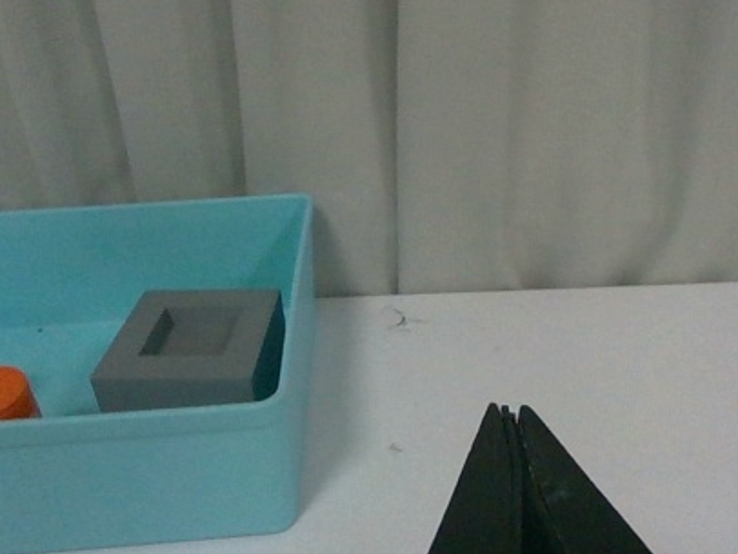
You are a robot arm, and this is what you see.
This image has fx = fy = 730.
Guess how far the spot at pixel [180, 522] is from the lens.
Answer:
~40.7 centimetres
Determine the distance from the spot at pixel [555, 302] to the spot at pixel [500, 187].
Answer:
~11.4 centimetres
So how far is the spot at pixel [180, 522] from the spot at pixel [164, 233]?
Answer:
~23.9 centimetres
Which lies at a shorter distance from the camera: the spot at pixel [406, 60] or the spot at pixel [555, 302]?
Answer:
the spot at pixel [406, 60]
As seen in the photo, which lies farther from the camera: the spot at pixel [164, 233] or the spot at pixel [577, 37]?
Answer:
the spot at pixel [164, 233]
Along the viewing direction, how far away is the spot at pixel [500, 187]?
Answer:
~54.5 centimetres
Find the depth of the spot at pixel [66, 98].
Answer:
~52.7 centimetres
